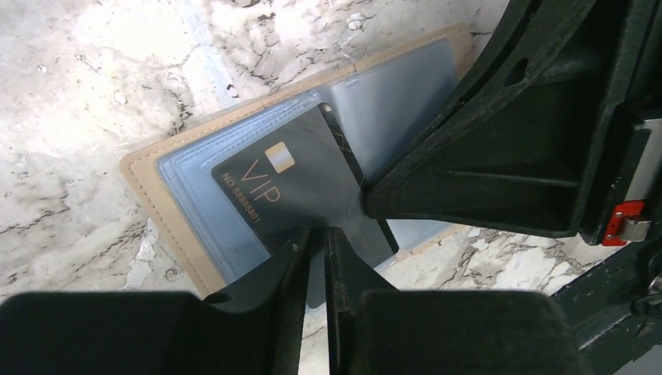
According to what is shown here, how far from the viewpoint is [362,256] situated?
0.167 meters

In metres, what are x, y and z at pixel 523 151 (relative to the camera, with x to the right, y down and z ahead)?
(0.070, -0.015, 0.125)

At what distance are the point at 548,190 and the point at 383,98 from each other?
0.078m

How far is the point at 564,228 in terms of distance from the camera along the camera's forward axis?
12.6cm

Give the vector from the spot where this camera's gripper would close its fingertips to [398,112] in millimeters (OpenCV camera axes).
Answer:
(37, -56, 9)

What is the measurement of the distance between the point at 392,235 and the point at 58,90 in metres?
0.151

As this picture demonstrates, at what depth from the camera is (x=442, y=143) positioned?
0.125 meters

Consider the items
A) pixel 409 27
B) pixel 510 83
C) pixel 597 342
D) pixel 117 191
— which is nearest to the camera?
pixel 510 83

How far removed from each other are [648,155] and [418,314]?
0.107m

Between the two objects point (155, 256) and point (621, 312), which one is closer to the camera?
point (155, 256)

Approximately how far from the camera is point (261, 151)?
0.140 meters

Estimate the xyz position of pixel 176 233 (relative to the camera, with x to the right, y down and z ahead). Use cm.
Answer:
(-6.7, 1.8, 14.3)

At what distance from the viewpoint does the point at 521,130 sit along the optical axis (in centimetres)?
12.0

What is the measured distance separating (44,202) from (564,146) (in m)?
0.192

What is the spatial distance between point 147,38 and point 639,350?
17.08 inches

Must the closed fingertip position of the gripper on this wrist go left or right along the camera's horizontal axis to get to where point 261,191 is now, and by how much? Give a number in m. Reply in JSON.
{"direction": "left", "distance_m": 0.024}

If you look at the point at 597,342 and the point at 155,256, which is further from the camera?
the point at 597,342

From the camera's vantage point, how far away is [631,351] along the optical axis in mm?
298

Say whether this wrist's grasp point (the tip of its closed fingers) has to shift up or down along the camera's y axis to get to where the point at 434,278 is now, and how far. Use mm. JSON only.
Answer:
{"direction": "down", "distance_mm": 33}

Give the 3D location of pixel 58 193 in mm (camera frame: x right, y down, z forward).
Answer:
(-103, 1, 126)

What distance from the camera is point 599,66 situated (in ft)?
0.319

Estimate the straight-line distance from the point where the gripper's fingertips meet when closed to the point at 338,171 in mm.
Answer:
29

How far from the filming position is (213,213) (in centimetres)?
14.2

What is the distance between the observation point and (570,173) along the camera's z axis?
0.118 m

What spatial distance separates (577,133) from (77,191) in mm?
181

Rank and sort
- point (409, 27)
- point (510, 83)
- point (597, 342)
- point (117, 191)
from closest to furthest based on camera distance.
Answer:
point (510, 83) < point (117, 191) < point (409, 27) < point (597, 342)

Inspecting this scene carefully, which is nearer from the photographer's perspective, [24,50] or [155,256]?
[24,50]
